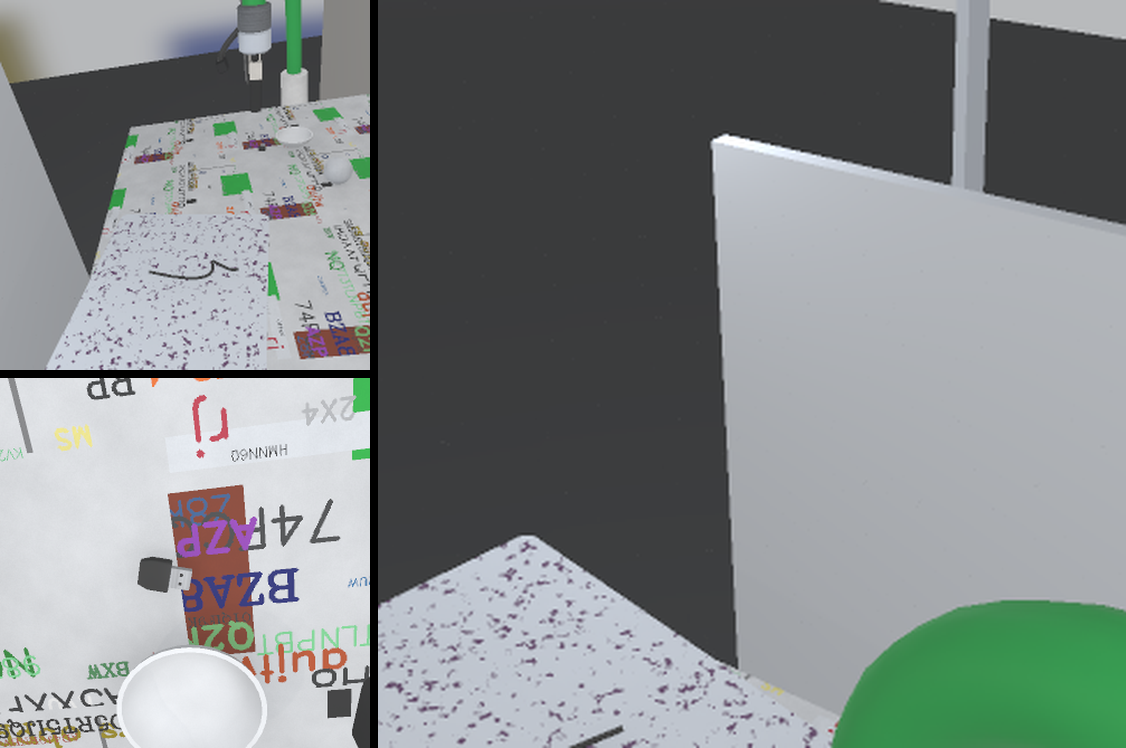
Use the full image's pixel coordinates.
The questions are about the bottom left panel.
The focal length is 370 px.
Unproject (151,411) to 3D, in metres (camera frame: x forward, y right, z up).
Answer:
(0.188, -0.017, 0.076)

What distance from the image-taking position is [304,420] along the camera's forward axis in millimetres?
186

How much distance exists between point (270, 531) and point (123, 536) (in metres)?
0.082

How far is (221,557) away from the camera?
211mm

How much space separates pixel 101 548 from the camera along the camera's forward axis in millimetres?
213

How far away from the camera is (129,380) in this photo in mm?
184

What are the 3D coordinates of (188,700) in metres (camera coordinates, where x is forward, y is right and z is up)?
(0.240, 0.002, -0.089)

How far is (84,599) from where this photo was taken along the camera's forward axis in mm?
224

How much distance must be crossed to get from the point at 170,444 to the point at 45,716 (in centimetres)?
19.7

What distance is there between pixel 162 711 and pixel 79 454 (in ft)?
0.544

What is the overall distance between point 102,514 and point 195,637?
0.092 meters

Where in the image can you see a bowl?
(191,708)

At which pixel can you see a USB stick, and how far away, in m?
[162,575], 0.209 m

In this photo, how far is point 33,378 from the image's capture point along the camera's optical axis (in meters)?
0.185

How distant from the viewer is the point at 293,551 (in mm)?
208

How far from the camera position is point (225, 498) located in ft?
0.657
